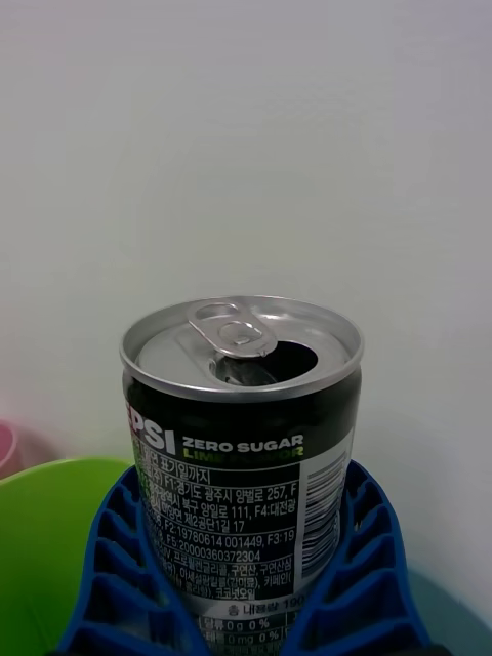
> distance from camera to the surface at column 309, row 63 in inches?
roughly 6.9 inches
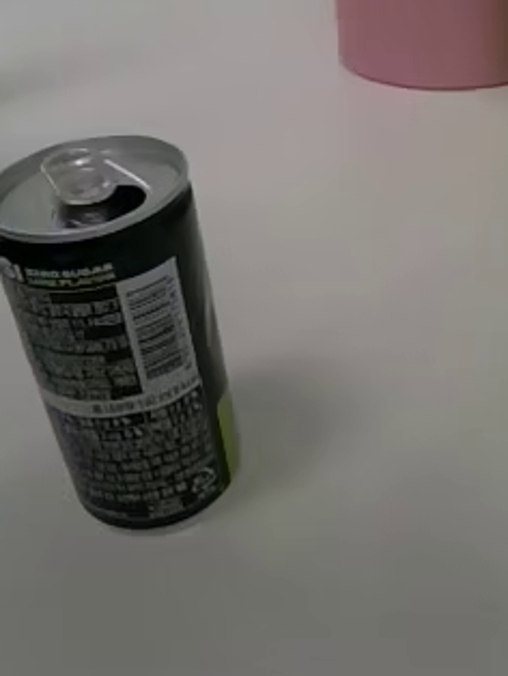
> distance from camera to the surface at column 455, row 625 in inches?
roughly 8.7 inches
